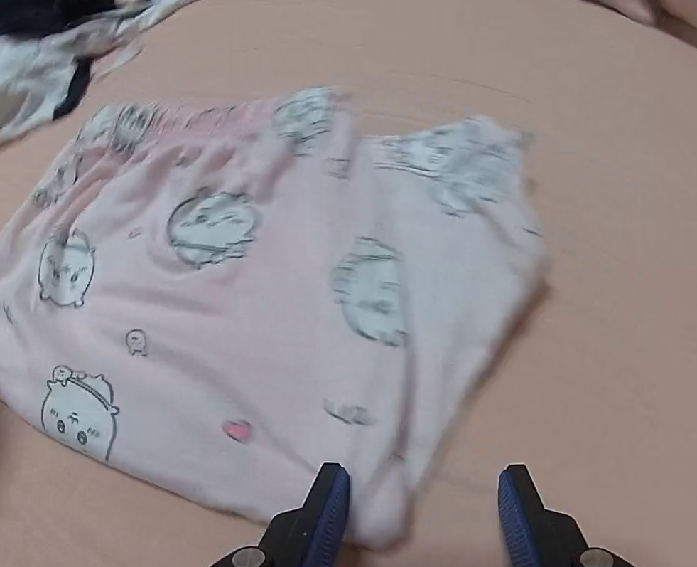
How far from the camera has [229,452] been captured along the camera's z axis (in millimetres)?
130

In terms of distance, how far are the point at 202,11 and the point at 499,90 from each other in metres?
0.388

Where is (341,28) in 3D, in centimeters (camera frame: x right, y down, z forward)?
(-1.7, -23.1, 35.4)

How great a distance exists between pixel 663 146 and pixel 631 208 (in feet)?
0.314

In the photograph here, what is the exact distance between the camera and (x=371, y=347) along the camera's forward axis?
0.143m

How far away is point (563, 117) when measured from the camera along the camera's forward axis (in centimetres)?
25.8

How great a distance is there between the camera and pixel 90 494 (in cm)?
13.2

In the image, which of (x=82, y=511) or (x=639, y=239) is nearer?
(x=82, y=511)

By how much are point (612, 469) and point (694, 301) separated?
0.103 metres

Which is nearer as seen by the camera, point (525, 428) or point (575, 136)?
point (525, 428)

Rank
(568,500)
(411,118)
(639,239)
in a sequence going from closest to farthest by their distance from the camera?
(568,500), (639,239), (411,118)

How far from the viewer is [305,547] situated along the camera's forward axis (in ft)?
0.238

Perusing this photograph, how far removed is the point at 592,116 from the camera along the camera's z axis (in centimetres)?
26.1

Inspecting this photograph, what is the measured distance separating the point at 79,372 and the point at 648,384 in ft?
0.755

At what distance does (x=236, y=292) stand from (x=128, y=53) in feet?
1.322

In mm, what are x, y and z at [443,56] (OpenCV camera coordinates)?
(66, -181, 311)

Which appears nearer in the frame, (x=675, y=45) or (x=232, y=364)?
(x=232, y=364)

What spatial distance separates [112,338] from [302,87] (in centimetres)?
20.7

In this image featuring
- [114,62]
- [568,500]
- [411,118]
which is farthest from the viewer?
[114,62]

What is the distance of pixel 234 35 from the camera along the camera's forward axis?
1.208ft

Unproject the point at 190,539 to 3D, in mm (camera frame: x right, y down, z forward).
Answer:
(-56, 79, 120)

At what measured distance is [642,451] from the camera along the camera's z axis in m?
0.129

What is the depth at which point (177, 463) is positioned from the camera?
0.428ft
